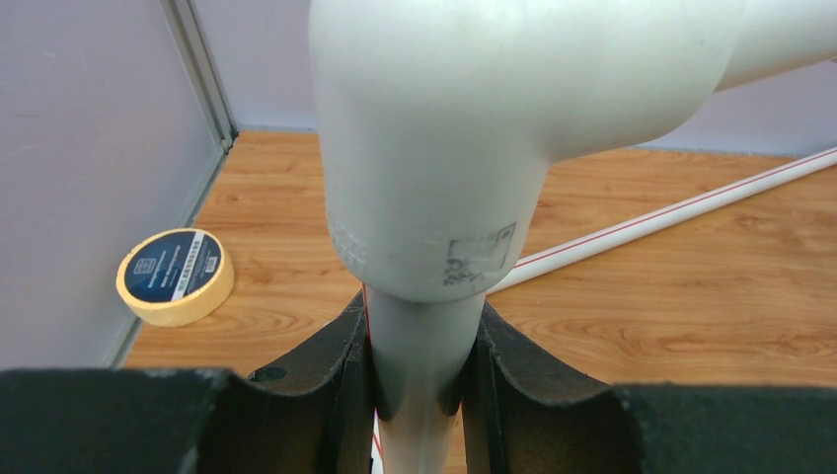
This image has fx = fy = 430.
the pipe at (x=548, y=261) sideways correction (centimeters): 14.0 right
